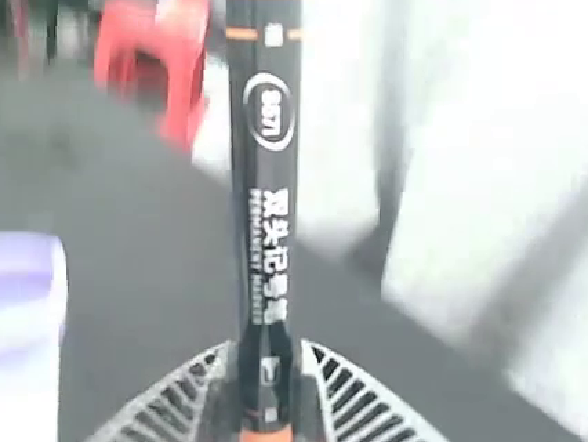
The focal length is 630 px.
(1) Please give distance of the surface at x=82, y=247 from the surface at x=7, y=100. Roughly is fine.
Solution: 22 centimeters.
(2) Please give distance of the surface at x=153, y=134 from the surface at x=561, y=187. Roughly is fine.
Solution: 39 centimeters.
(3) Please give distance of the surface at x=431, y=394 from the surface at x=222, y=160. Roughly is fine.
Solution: 31 centimeters.
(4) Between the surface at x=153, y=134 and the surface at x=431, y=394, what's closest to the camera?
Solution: The surface at x=431, y=394.
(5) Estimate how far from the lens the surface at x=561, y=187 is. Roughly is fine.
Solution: 51 centimeters.
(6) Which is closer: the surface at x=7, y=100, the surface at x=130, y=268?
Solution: The surface at x=130, y=268.
